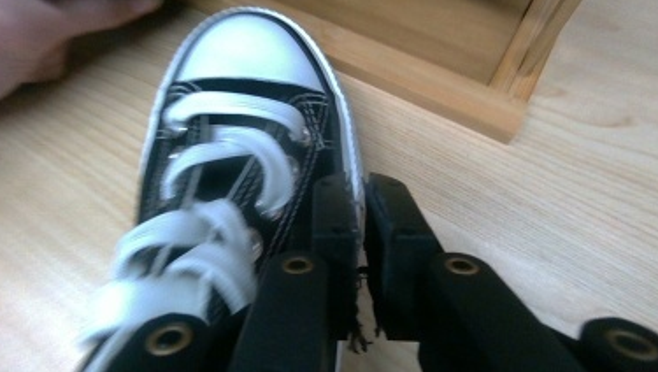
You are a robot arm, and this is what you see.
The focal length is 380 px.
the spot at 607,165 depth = 18.3 cm
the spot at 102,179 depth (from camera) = 18.5 cm
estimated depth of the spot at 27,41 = 16.1 cm
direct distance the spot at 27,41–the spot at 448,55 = 19.9 cm
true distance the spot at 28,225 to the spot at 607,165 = 27.7 cm
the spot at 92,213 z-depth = 17.8 cm
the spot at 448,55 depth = 20.5 cm
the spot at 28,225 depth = 17.6 cm
